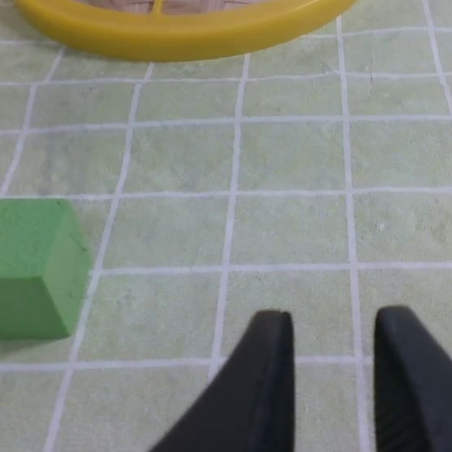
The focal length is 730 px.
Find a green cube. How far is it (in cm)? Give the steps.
Location: (17, 264)
Edges: (15, 199), (15, 338)
Span in pixels = 338 − 199 = 139 px
Real span ≈ 4.9 cm
Depth = focal length × real span / span in pixels = 730 × 4.9 / 139 = 25.7 cm
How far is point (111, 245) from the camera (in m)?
0.29
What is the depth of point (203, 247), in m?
0.29
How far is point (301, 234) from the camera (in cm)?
29.2
